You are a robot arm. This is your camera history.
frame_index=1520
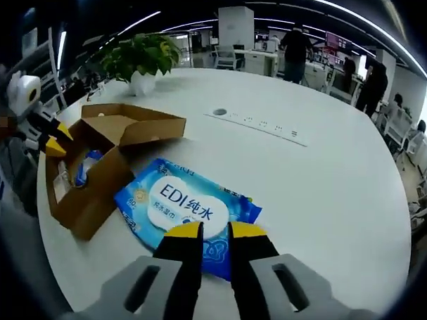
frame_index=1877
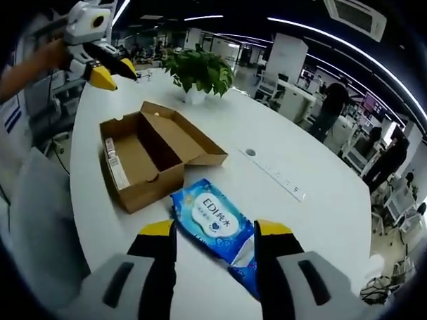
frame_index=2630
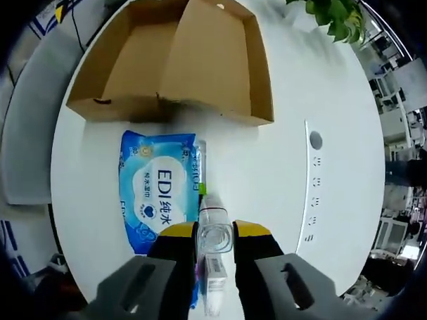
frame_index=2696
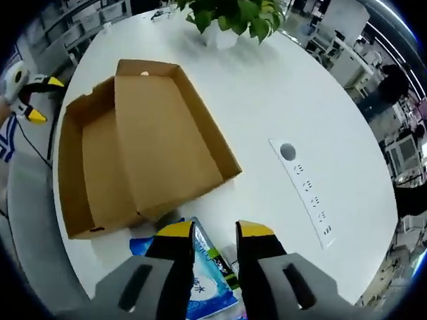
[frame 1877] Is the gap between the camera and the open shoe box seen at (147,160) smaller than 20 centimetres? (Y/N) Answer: N.
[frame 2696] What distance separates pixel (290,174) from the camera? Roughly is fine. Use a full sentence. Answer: The image puts pixel (290,174) at a depth of 28 centimetres.
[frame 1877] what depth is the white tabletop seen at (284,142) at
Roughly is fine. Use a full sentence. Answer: The white tabletop seen at (284,142) is at a depth of 66 centimetres.
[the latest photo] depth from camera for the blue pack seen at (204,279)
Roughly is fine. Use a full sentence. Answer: Relative to the camera, the blue pack seen at (204,279) sits at a depth of 17 centimetres.
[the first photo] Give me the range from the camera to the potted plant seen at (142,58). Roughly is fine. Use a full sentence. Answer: The camera is separated from the potted plant seen at (142,58) by 45 centimetres.
